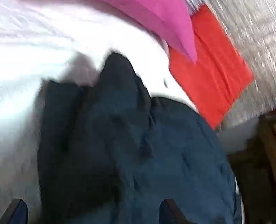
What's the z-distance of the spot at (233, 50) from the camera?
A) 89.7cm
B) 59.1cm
A

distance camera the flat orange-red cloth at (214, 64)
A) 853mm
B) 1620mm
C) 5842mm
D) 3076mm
A

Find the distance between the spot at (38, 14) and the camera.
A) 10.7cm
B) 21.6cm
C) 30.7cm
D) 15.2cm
C

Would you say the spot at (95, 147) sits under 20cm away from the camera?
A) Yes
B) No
A

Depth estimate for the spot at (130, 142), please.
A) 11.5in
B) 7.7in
B

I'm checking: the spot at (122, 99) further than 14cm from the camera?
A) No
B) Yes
B

